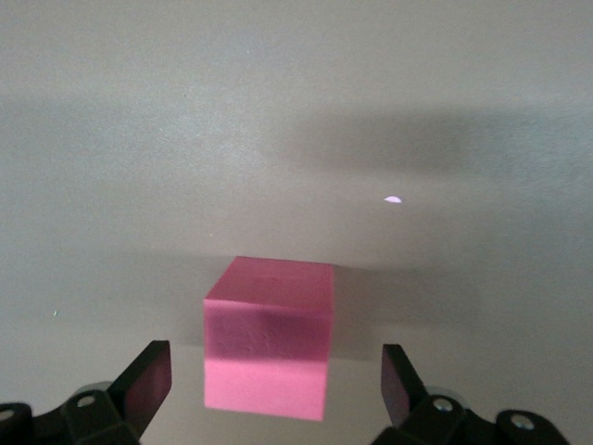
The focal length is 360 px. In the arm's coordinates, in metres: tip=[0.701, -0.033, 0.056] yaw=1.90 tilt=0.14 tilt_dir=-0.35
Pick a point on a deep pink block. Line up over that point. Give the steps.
Deep pink block: at (269, 308)
Spot straight below the gripper: (278, 357)
Error right in the image: about -0.004 m
Error up in the image: about 0.026 m
Image right, in the arm's axes = (cos(yaw), sin(yaw)) = (cos(1.90), sin(1.90)) = (-0.323, 0.946)
Image up, in the arm's axes = (-sin(yaw), cos(yaw)) = (-0.946, -0.323)
Move = error right * image right + error up * image up = -0.004 * (-0.323, 0.946) + 0.026 * (-0.946, -0.323) = (-0.023, -0.012) m
Goal = tip + move = (0.701, -0.033) + (-0.023, -0.012) = (0.678, -0.045) m
Length of the move = sqrt((-0.023)^2 + (-0.012)^2) = 0.026 m
Already lined up (within 0.02 m)? 0.026 >= 0.02, so no
